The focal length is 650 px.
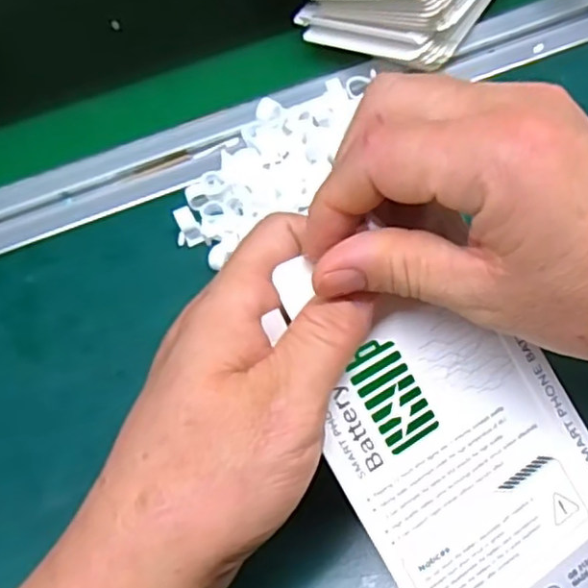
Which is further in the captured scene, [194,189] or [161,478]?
[194,189]

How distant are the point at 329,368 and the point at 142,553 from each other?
0.068 meters

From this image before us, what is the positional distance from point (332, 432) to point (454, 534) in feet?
0.180

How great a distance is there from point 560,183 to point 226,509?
12.2 cm

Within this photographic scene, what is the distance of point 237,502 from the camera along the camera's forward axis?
17.7 cm

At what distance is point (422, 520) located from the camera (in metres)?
0.211

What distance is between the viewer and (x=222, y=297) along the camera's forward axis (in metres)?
0.205

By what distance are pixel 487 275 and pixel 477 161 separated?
3.4 centimetres

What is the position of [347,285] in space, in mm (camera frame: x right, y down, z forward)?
(17, -2, 198)

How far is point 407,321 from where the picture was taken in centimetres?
22.3

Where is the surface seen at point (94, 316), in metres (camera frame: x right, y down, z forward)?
(-0.088, 0.012, 0.327)

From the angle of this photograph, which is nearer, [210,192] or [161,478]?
[161,478]

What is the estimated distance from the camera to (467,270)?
0.184 m

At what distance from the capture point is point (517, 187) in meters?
0.160

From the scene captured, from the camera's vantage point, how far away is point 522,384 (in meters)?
0.226

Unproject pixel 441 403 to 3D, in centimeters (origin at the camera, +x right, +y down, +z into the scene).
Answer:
(5.2, 3.8, 22.0)

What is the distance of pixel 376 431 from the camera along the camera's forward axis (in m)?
0.214

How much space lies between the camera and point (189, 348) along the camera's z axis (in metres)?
0.193

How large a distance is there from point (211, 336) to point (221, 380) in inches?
0.58

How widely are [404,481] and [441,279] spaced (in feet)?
0.236
